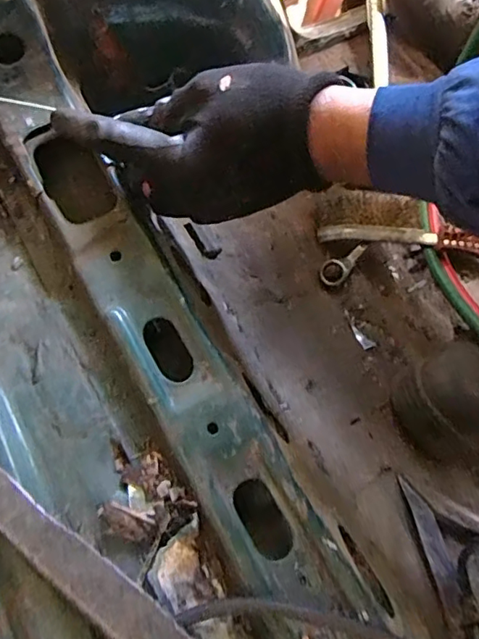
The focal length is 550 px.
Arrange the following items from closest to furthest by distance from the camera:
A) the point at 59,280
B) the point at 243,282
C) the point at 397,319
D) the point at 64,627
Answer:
1. the point at 64,627
2. the point at 59,280
3. the point at 243,282
4. the point at 397,319

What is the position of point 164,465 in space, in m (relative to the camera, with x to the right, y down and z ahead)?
(-0.039, 0.074, 0.298)

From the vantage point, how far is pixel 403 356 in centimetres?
56.6

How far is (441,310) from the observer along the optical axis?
613mm

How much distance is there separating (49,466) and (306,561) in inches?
5.40

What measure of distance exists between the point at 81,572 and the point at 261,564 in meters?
0.083

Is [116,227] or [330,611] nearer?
[330,611]

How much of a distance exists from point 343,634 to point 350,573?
2.5 centimetres

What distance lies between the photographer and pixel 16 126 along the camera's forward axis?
32.9 cm

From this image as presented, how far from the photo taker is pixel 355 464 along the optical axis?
17.02 inches

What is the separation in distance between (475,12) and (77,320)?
63.6cm

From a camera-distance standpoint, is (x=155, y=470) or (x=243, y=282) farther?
(x=243, y=282)

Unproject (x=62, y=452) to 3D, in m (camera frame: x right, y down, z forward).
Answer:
(-0.094, 0.068, 0.301)

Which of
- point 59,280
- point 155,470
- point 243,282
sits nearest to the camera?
point 155,470

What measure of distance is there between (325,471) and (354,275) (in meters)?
0.276

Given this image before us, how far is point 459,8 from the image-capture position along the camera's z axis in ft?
2.121

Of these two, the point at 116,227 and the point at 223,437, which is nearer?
the point at 223,437

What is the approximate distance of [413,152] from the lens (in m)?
0.265

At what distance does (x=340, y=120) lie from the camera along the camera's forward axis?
277mm

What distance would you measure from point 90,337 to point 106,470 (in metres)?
0.074

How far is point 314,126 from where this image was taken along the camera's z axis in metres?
0.284

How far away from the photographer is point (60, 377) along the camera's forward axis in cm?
31.3

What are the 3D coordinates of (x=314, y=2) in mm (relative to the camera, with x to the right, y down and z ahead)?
(178, -745, 1200)
